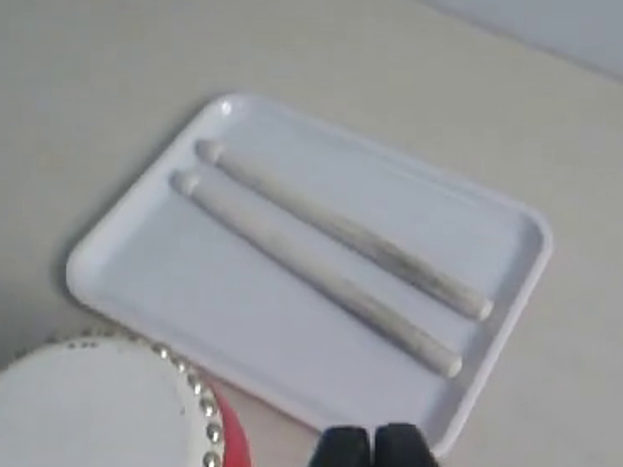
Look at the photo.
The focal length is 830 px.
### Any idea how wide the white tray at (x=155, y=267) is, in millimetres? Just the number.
267

